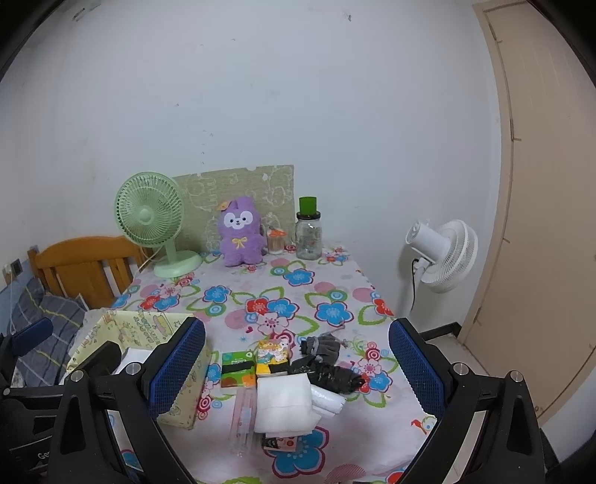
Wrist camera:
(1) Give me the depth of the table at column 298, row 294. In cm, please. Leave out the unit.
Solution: 54.5
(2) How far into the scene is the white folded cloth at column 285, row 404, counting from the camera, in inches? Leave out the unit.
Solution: 9.8
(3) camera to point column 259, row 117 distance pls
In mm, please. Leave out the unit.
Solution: 653
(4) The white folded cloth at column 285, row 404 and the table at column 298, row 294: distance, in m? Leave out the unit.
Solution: 0.313
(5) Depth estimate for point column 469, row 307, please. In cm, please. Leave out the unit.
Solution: 112.8
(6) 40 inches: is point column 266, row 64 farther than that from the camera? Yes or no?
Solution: No.
